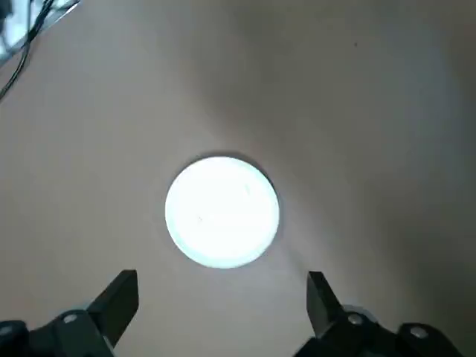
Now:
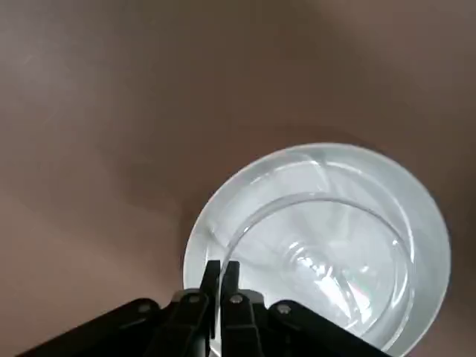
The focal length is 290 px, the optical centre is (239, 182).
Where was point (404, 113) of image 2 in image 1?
[278, 164]
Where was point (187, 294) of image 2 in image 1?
on the gripper
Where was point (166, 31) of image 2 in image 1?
[197, 99]
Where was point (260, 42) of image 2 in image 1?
[231, 116]
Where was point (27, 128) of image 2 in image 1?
[128, 114]
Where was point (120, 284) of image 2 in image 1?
[139, 191]
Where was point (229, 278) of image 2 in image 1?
on the gripper
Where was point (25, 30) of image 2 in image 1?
[144, 79]
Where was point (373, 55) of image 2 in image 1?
[273, 137]
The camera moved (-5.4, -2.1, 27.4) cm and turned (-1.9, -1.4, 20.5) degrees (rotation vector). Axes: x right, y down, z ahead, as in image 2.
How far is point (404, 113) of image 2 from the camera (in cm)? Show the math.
Same point in image 1: (278, 164)
Lens distortion: small
Without the rotation = (278, 164) rotated by (1.9, 1.4, -20.5) degrees = (275, 141)
Shift in x = 275 - 404 = -129 px
Pixels from centre = 275 - 239 = 36 px
Depth = (focal length * move right - pixels from centre * move ahead) / shift = (290 * (-5.4) - 36 * 27.4) / (-129) = (-1566 - 986.4) / (-129) = -2552.4 / (-129) = 19.8 cm
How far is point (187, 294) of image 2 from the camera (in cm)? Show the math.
Same point in image 1: it moves with the camera, so can't triangulate
Estimated depth ≈ 11.1 cm
